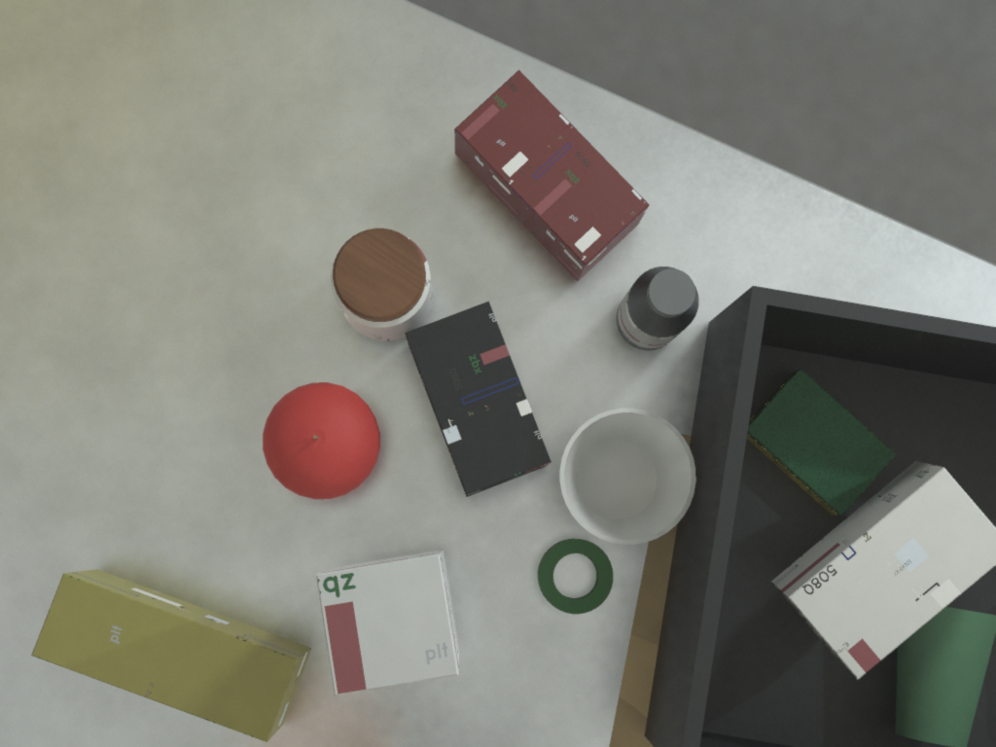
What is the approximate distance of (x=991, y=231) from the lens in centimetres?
175.2

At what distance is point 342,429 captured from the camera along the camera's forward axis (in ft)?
3.353

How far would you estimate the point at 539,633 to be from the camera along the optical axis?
108.3 cm

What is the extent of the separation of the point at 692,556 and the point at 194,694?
33.6cm

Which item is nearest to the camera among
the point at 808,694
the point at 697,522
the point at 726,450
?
the point at 726,450

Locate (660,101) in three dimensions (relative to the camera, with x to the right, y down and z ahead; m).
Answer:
(0.196, -0.327, 1.825)

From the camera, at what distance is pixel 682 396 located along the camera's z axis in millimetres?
1102

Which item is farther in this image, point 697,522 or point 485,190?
point 485,190

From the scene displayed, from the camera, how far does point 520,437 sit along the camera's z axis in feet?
3.348

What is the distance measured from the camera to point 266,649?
98.6 cm

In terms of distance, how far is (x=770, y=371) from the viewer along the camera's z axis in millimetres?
1102

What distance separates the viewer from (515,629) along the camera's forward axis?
1083 millimetres

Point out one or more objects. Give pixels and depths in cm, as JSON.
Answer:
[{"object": "box", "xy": [389, 622], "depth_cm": 88.5}, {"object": "cup", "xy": [942, 676], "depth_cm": 102.1}]

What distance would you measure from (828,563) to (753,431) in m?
0.132

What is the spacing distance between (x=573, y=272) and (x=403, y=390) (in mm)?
149

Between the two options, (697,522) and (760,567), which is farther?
(760,567)

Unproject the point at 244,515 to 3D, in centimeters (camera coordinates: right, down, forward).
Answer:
(-18.1, 10.1, 108.6)

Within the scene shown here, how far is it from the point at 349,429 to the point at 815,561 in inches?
12.69
